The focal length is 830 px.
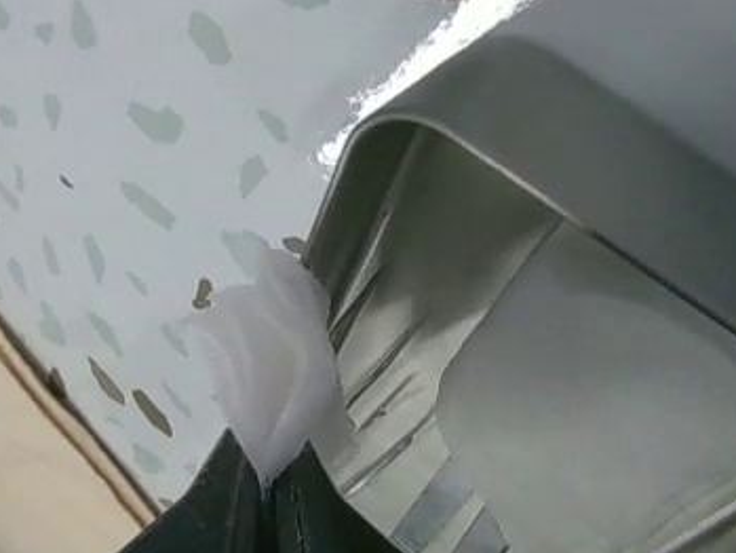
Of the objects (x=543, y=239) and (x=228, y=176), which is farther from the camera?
(x=228, y=176)

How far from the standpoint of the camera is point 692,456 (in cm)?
14.4

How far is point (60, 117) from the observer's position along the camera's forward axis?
0.22 m

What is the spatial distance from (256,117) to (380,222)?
1.38 inches

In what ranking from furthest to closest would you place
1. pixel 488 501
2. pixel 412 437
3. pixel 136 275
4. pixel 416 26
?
pixel 136 275
pixel 412 437
pixel 488 501
pixel 416 26

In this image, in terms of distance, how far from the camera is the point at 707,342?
13.2cm

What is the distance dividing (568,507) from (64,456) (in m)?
0.24

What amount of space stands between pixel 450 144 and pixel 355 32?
26mm

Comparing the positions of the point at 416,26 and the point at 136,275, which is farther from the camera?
the point at 136,275

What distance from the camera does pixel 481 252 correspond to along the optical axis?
0.16 meters

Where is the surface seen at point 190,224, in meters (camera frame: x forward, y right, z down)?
(0.208, -0.045, -0.013)

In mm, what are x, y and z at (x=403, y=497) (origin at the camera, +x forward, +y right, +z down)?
(212, 9, 57)

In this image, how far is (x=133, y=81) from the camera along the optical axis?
19.2 centimetres

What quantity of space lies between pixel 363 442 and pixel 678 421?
0.09 meters

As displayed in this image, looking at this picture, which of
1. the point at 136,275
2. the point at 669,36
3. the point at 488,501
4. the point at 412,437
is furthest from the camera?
the point at 136,275

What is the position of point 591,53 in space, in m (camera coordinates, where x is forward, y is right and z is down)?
(0.129, 0.032, -0.032)

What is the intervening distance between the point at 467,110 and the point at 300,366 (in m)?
0.05

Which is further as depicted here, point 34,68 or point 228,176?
point 34,68

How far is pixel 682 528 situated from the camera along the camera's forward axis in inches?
6.42

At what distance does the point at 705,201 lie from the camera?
4.73 inches

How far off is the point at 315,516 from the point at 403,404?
0.316ft

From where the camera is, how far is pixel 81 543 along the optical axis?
384 millimetres

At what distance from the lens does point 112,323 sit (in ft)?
0.85
